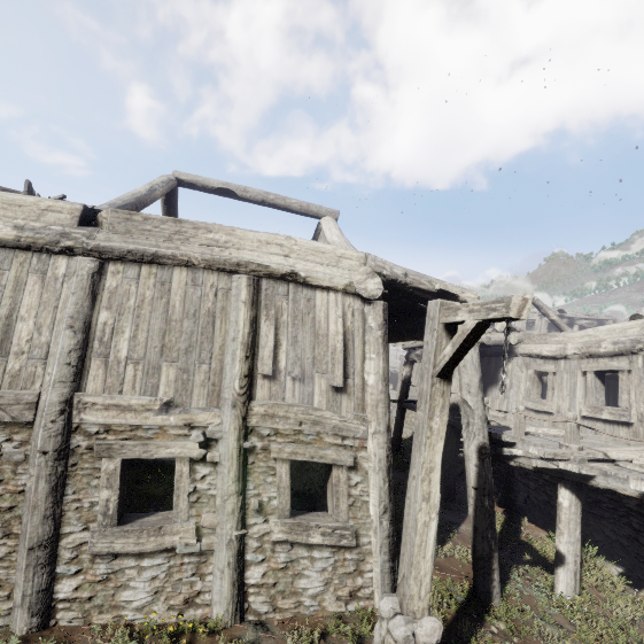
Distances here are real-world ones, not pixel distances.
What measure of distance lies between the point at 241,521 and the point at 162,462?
29.6 ft

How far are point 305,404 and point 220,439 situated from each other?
4.65ft

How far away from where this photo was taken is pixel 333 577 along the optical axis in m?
5.85

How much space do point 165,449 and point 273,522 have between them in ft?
6.50

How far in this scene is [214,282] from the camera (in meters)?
6.11

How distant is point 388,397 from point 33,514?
5.32 meters

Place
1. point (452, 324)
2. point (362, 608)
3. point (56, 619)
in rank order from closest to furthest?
point (452, 324) → point (56, 619) → point (362, 608)

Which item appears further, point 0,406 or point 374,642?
point 0,406

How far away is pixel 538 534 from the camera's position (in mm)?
9943

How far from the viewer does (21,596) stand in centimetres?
481

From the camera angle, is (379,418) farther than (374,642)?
Yes

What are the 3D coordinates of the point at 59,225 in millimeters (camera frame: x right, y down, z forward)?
(-3998, -1470, 5705)

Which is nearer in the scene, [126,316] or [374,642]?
[374,642]

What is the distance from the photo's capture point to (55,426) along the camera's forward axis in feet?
16.9

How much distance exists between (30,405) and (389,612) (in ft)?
17.5

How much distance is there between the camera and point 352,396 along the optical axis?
6.36 metres

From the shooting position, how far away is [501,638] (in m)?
5.67

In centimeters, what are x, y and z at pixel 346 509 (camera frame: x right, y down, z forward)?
(41, 308, 605)

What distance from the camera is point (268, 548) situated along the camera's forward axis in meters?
5.67

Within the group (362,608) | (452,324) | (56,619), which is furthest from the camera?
(362,608)

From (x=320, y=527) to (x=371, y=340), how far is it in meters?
3.14

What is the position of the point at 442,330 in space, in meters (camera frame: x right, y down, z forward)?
(1.44, 0.10, 4.34)

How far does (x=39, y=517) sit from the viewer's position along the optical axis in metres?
4.97
